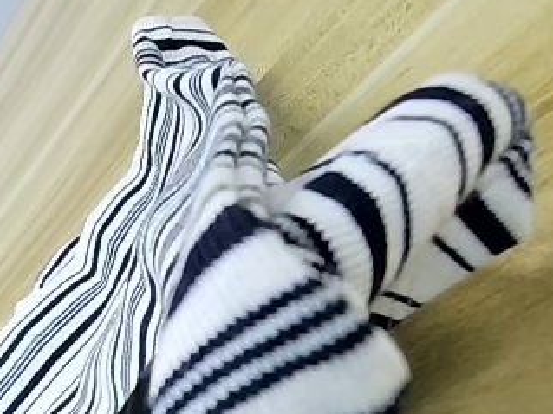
| nearest to cam (point (37, 295)|point (217, 317)) | Point (217, 317). |
| estimated depth of point (494, 252) | 8.7 centimeters. |
| distance from camera to point (394, 205) | 6.6 centimeters. |
| point (491, 174) observed depth | 7.9 centimeters. |
| larger camera distance point (61, 402) or point (54, 290) | Point (54, 290). |
